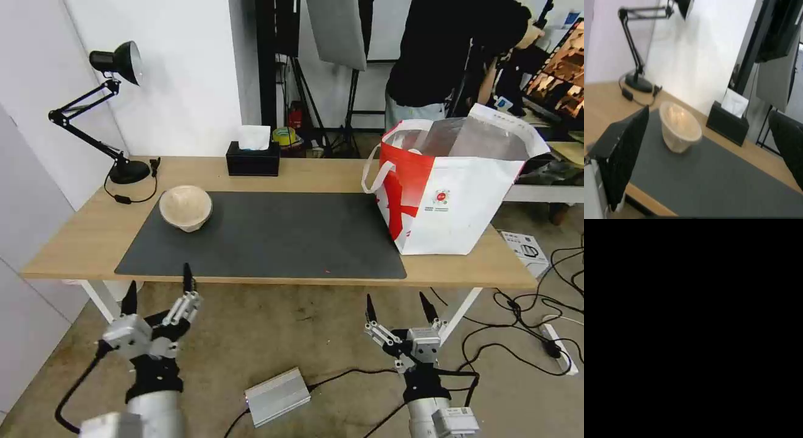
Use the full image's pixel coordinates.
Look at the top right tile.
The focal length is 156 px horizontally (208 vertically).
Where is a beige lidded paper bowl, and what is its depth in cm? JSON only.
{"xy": [680, 126], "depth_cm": 57.4}
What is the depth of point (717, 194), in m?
0.422
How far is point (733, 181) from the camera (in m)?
0.502
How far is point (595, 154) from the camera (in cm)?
7.8
